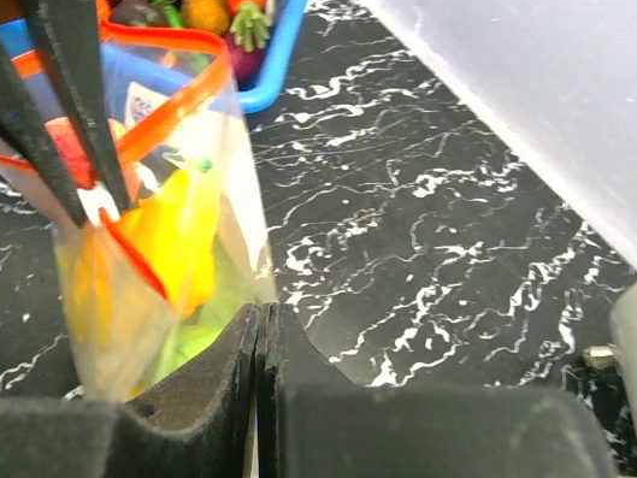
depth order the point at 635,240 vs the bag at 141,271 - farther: the point at 635,240
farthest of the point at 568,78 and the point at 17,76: the point at 568,78
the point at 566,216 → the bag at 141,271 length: 60cm
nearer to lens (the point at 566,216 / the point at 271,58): the point at 271,58
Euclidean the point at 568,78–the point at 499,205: 18cm
